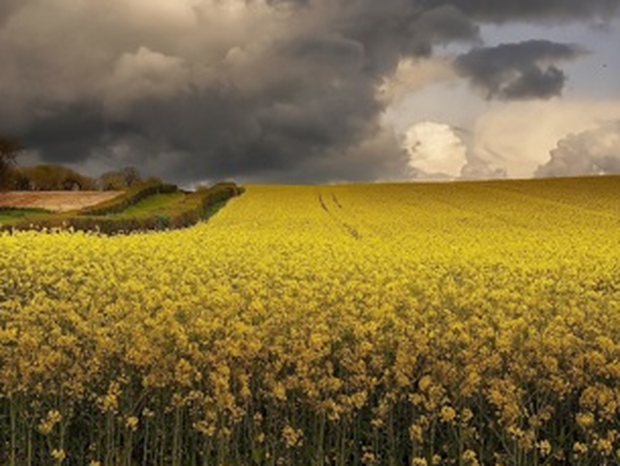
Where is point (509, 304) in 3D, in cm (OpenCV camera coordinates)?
(342, 123, 1654)

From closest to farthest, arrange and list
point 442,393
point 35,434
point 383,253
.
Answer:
1. point 442,393
2. point 35,434
3. point 383,253

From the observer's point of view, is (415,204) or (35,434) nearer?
(35,434)

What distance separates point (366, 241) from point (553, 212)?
29666mm

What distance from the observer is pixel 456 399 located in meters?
10.1

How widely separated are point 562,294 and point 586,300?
108cm

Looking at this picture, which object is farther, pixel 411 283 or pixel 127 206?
pixel 127 206

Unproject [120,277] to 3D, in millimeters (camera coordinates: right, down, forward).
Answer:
(-4042, 964, 19533)

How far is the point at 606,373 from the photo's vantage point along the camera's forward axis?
437 inches

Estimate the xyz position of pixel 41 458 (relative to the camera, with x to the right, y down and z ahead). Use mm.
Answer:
(-2954, 2494, 10012)

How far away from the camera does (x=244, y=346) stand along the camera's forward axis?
9945 mm

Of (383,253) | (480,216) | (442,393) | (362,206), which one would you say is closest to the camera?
(442,393)

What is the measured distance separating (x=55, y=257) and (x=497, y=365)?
14.6 m

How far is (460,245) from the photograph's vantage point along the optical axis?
3498 centimetres

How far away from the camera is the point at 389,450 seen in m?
9.71

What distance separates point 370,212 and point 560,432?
56.0 metres

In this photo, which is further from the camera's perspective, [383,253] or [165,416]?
[383,253]

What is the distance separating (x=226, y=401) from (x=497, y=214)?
178ft

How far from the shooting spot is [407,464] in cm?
1020

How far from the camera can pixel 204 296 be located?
14.2 metres

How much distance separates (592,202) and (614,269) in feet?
155

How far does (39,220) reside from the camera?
42799 millimetres

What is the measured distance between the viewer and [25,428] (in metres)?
10.4
